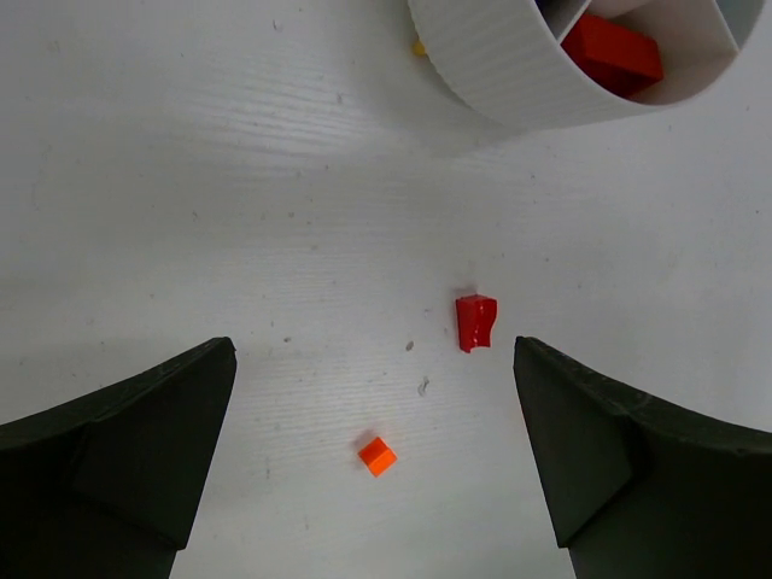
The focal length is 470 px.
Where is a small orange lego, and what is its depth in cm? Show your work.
Pixel: (376, 455)
Edge pixels: (367, 443), (387, 468)
Size in the image = √((387 - 367)² + (468 - 443)²) = 32 px
Real size ≈ 1.8 cm
Depth = focal length · real size / size in the image = 470 · 1.8 / 32 = 26.4 cm
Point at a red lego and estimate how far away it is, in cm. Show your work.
Pixel: (475, 321)
Edge pixels: (476, 294), (476, 348)
Size in the image = 348 - 294 = 54 px
Real size ≈ 3.1 cm
Depth = focal length · real size / size in the image = 470 · 3.1 / 54 = 27.0 cm
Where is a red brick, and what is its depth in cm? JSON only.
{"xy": [616, 53], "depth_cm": 19.9}
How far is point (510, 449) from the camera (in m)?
0.316
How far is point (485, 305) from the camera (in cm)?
27.0
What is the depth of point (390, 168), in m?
0.249
